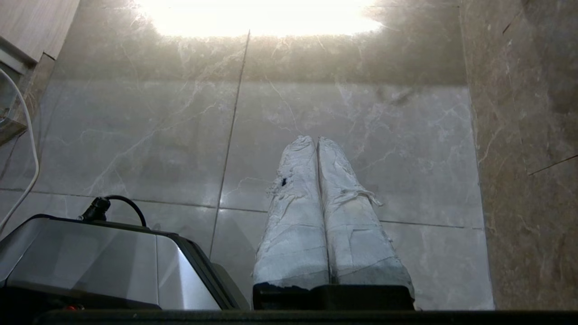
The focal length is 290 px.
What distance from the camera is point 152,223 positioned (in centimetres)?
65.0

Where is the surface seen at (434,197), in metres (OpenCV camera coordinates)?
(0.308, 0.075, 0.618)

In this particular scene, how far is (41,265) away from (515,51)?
836mm

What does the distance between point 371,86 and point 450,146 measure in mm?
228

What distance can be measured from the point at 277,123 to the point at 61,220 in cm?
45.0

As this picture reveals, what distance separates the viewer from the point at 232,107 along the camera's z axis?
728mm

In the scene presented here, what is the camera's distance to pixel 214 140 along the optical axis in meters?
0.704

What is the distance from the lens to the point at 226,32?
2.650ft

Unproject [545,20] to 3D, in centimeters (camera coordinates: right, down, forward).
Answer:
(40.5, -22.4, 45.8)

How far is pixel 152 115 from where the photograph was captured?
2.442ft

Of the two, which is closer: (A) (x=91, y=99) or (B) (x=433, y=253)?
(B) (x=433, y=253)

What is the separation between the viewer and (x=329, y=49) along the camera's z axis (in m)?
0.760

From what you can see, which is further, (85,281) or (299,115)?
(299,115)

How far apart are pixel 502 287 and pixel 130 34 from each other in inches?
42.95

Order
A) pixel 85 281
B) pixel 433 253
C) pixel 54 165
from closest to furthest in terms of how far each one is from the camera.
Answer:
pixel 85 281, pixel 433 253, pixel 54 165

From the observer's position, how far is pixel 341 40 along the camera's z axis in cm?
76.7

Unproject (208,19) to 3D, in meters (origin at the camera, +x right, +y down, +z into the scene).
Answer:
(-0.230, -0.408, 0.830)

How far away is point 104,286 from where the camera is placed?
0.383 m

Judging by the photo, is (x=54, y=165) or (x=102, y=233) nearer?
(x=102, y=233)

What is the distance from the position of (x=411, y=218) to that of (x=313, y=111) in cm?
32.6

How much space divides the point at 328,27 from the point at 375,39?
129 millimetres

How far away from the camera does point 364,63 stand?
73.9cm

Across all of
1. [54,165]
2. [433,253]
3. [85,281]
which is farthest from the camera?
[54,165]
